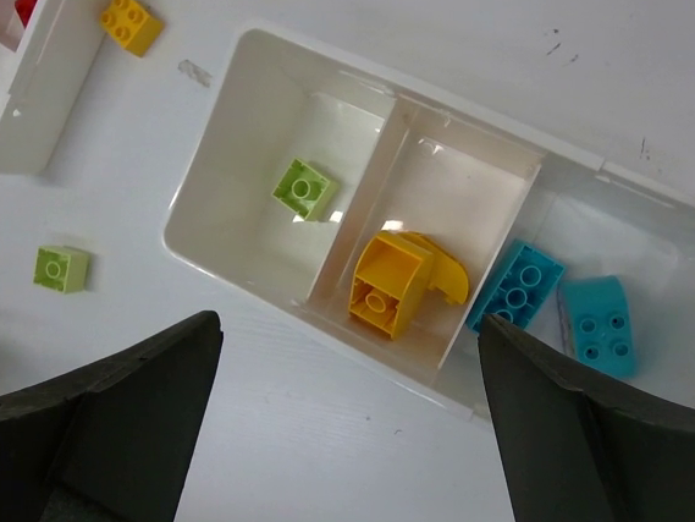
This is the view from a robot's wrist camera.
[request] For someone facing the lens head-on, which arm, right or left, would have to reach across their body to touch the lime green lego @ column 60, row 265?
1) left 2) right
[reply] 1
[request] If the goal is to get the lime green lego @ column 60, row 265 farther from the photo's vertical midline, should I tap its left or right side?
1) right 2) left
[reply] 1
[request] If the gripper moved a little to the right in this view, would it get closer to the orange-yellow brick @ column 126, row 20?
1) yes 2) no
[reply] 2
